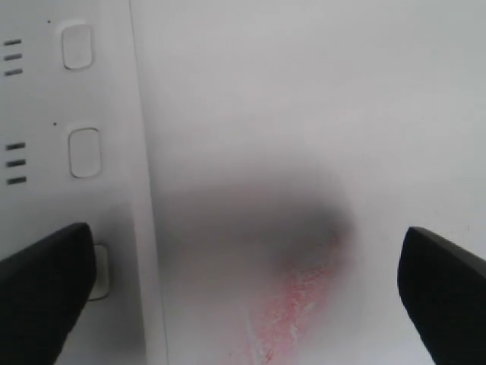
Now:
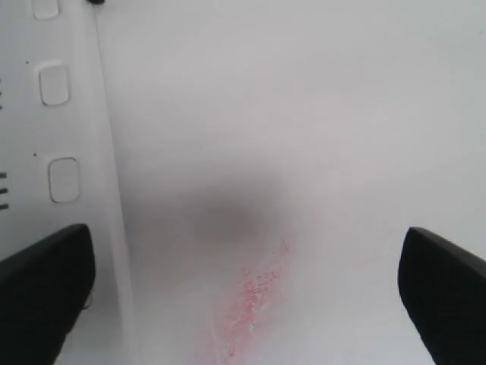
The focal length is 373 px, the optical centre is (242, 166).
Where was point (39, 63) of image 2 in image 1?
[61, 22]
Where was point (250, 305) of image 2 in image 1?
[293, 303]
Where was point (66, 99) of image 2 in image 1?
[89, 62]
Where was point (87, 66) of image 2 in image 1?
[113, 25]
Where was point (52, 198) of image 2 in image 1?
[71, 172]
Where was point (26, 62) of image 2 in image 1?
[49, 21]
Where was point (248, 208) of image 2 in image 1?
[293, 192]
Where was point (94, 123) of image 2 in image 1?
[119, 90]
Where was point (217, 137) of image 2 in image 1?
[259, 109]
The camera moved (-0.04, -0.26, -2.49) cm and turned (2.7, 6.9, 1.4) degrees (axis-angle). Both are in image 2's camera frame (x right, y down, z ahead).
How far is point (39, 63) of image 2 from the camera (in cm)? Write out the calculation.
Same point in image 1: (61, 22)
Lens distortion: small
Without the rotation = (61, 22) rotated by (-2.7, -6.9, -1.4) degrees = (2, 38)
Disparity in x = 2 - 39 = -37 px
Pixels from centre = 2 - 242 = -240 px
Depth = (focal length × move right - pixels from centre × move ahead) / disparity = (373 × (-0.04) - (-240) × (-2.49)) / (-37) = (-14.92 - 597.6) / (-37) = -612.52 / (-37) = 16.6 cm
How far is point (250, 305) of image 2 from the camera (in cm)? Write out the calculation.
Same point in image 1: (293, 303)
Lens distortion: small
Without the rotation = (293, 303) rotated by (-2.7, -6.9, -1.4) degrees = (252, 321)
Disparity in y = 321 - 305 = 16 px
Pixels from centre = 321 - 166 = 155 px
Depth = (focal length × move down - pixels from centre × move ahead) / disparity = (373 × (-0.26) - 155 × (-2.49)) / 16 = (-96.98 - (-385.95)) / 16 = 288.97 / 16 = 18.1 cm
